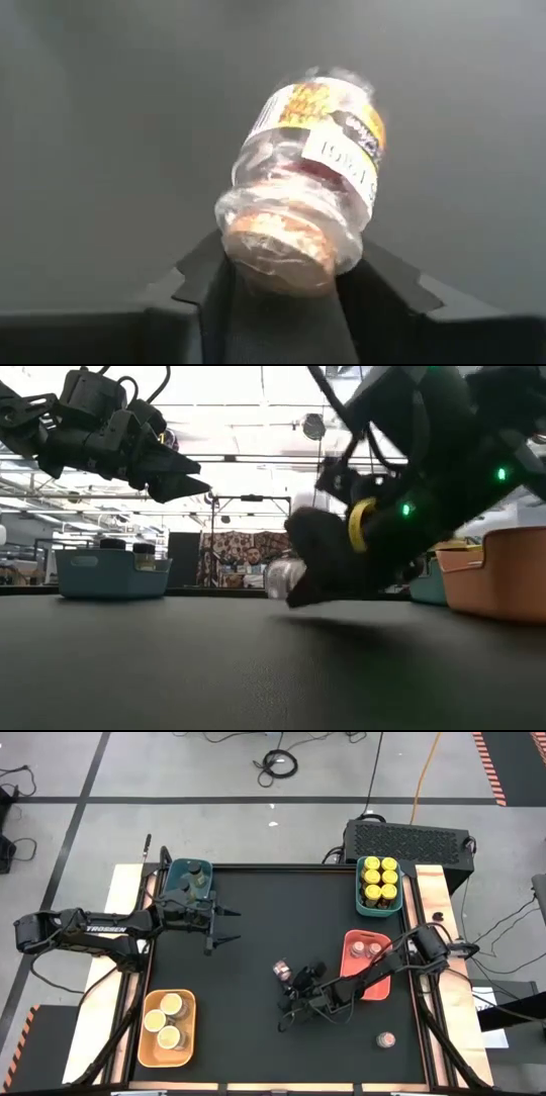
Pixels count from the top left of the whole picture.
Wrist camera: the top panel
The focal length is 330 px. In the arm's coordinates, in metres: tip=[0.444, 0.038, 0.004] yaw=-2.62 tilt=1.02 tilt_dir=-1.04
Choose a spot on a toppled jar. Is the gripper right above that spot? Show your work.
Toppled jar: at (302, 182)
Going straight down, the gripper lands at: (289, 238)
Error right in the image ≈ 0.002 m
Error up in the image ≈ 0.000 m
Image right, in the arm's axes = (cos(yaw), sin(yaw)) = (cos(-2.62), sin(-2.62)) = (-0.867, -0.498)
Image up, in the arm's axes = (-sin(yaw), cos(yaw)) = (0.498, -0.867)
Move = error right × image right + error up × image up = 0.002 × (-0.867, -0.498) + 0.000 × (0.498, -0.867) = (-0.002, -0.001) m
Target = tip + move = (0.444, 0.038) + (-0.002, -0.001) = (0.442, 0.037) m
Length of the move = √((-0.002)² + (-0.001)²) = 0.002 m
Lined up (within 0.02 m)? 0.002 < 0.02, so yes
